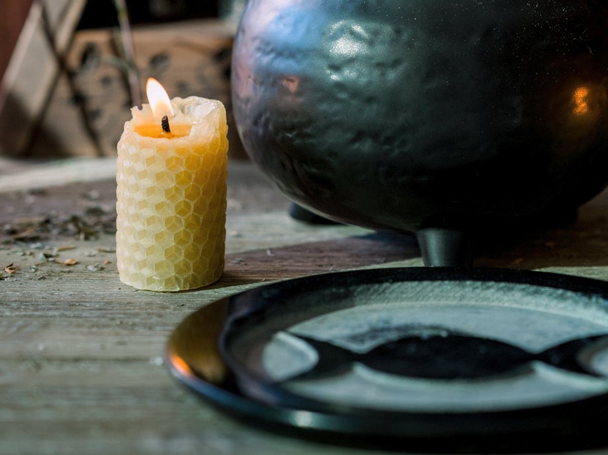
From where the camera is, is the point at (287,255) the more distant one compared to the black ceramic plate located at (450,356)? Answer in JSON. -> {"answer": true}
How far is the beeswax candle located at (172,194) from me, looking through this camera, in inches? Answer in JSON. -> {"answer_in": 25.4}
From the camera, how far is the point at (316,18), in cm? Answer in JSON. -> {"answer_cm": 65.0}
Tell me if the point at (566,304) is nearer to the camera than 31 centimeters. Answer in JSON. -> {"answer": false}
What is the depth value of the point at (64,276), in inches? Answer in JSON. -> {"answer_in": 26.2}
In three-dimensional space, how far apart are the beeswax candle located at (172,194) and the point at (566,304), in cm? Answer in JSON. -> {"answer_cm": 12.9}
